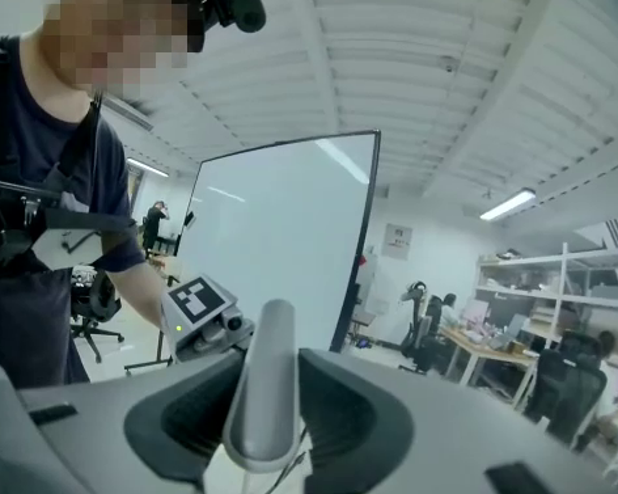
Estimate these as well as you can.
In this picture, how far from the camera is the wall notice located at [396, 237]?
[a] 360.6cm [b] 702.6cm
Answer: a
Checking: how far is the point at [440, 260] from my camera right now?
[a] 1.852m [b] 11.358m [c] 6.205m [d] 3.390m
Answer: d
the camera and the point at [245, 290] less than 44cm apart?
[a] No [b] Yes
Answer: a
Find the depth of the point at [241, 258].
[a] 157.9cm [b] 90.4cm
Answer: b
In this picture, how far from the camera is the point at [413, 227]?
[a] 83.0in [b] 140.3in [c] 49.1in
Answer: b
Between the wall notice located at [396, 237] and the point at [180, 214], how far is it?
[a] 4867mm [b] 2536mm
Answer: a
